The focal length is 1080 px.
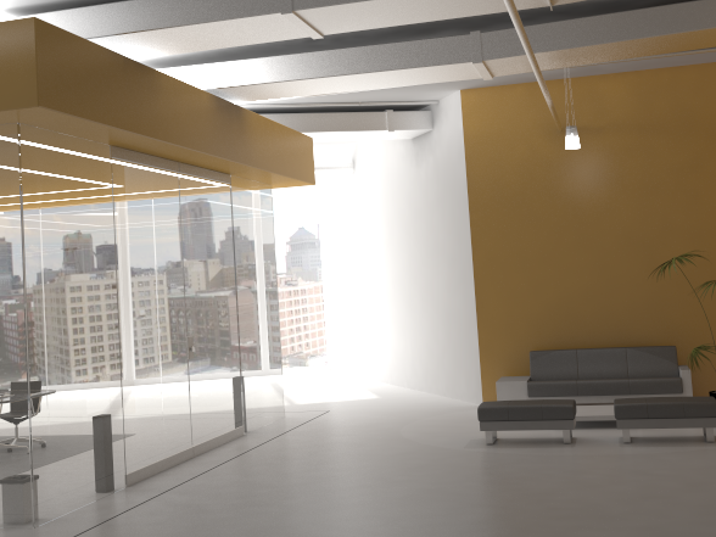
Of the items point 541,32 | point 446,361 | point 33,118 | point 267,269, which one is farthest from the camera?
point 446,361

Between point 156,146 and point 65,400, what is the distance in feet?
9.19

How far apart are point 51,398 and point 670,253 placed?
9.12m

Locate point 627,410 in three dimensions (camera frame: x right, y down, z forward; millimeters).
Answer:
(2763, 1455, 11489)

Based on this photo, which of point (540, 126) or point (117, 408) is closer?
point (117, 408)

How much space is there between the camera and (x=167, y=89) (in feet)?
34.5

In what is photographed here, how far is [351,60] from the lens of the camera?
1145cm

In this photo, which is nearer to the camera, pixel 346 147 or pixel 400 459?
pixel 400 459

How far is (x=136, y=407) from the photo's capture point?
1061cm

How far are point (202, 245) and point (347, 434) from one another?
2900mm

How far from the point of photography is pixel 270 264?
1510 centimetres

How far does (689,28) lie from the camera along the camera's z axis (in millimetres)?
10686

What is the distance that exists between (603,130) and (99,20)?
8.13 metres

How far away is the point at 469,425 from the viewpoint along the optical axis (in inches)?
531

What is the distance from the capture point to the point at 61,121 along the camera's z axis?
874 cm

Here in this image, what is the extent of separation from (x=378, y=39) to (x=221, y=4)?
10.6ft

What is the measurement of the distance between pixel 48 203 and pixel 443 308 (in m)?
8.69

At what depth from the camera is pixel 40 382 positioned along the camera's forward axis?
881cm

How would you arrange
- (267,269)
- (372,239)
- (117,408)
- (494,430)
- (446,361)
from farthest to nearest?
(372,239) > (446,361) > (267,269) > (494,430) > (117,408)

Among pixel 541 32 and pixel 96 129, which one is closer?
pixel 96 129

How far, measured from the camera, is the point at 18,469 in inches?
340

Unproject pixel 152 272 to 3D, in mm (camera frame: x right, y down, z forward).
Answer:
(-2140, 40, 11164)

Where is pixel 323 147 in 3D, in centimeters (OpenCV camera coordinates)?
(-68, -237, 2109)
